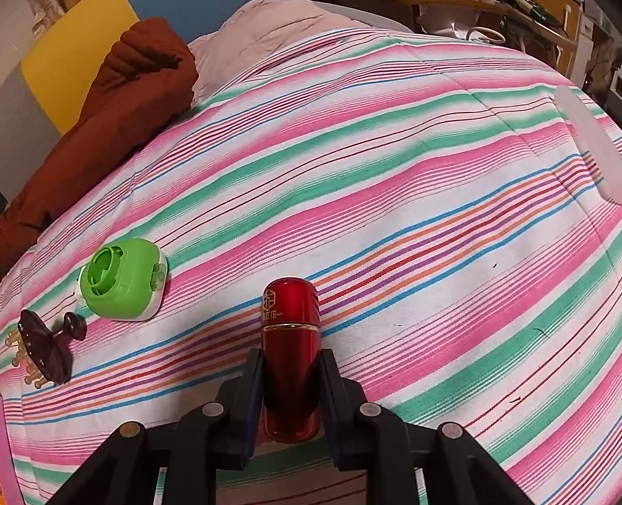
Looking at the spot at column 230, row 458 and the spot at column 483, row 265, the camera sits closer to the spot at column 230, row 458.
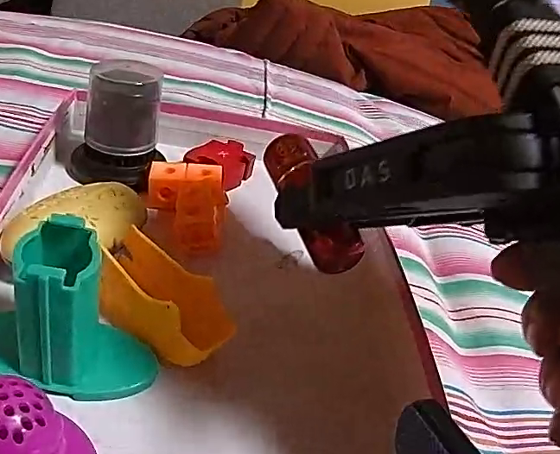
Looking at the magenta perforated plastic dome at column 12, row 438 and the spot at column 360, row 37, the camera sits closer to the magenta perforated plastic dome at column 12, row 438.
